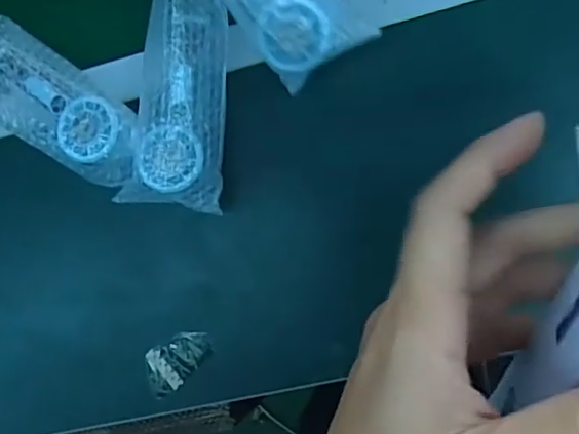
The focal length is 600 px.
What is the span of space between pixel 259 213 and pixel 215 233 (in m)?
0.045

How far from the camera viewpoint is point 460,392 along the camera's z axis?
0.589 feet

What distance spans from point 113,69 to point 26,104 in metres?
0.092

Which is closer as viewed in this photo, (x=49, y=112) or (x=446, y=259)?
(x=446, y=259)

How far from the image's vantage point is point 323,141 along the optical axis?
54.4cm

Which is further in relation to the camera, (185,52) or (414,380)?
(185,52)

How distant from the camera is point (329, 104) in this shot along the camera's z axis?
533mm

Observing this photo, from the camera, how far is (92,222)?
22.21 inches

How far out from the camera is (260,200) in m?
0.554

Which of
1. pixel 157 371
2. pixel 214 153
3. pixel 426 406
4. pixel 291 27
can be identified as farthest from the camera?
pixel 157 371

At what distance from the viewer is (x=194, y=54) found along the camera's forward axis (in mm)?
481

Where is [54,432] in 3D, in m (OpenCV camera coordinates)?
(-0.245, 0.224, 0.597)

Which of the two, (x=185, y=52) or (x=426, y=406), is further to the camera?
(x=185, y=52)

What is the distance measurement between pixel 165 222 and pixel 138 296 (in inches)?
3.27

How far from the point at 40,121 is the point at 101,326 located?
8.44 inches

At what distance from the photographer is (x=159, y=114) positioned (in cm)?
48.2

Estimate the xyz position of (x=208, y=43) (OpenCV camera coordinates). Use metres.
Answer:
(-0.067, -0.142, 0.491)

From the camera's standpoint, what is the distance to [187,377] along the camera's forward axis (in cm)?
55.8

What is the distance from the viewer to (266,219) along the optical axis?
0.558 metres

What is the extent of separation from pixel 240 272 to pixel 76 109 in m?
0.209

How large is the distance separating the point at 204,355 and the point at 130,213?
15.1 centimetres

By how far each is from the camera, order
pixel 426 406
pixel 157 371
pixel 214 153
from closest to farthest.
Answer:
pixel 426 406
pixel 214 153
pixel 157 371

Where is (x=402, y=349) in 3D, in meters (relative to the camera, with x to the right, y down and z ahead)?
(0.034, 0.040, 0.181)
